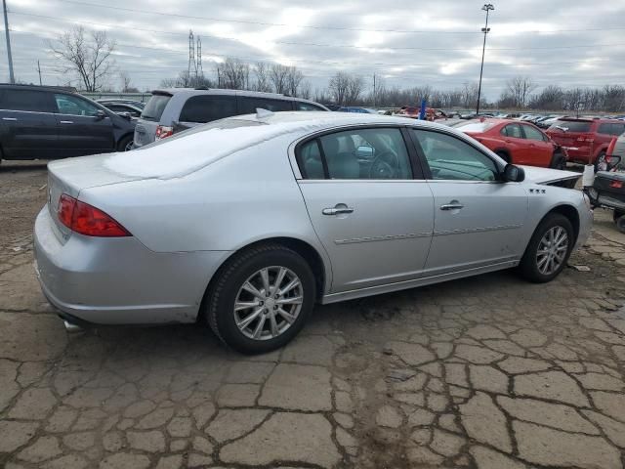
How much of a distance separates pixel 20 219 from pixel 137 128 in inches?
127

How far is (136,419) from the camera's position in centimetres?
253

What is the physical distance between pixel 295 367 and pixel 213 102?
647 centimetres

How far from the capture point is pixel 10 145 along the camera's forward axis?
9.82 m

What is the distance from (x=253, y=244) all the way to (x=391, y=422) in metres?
1.25

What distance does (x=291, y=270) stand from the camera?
10.2 ft

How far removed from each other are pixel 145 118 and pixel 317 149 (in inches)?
253

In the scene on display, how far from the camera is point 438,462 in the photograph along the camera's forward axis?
231cm

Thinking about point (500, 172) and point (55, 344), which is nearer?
point (55, 344)

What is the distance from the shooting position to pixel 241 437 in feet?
7.95

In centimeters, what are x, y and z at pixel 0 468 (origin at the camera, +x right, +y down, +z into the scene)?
(-137, 103, 218)

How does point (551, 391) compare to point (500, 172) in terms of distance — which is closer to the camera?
point (551, 391)

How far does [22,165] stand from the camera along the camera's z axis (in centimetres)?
1162

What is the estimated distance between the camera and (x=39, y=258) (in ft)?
9.85

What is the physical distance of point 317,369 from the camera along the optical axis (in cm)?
306

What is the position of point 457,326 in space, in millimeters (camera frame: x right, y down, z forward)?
(1083, 689, 3719)

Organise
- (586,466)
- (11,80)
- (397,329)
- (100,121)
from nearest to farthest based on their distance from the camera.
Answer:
(586,466), (397,329), (100,121), (11,80)

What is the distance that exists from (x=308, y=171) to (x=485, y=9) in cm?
5481

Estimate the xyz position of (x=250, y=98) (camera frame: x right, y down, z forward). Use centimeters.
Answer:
(-111, -244, 893)

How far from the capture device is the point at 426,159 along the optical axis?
382 cm

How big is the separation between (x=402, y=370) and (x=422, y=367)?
136 mm

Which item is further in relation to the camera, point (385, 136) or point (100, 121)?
point (100, 121)

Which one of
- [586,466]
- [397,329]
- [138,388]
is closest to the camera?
[586,466]
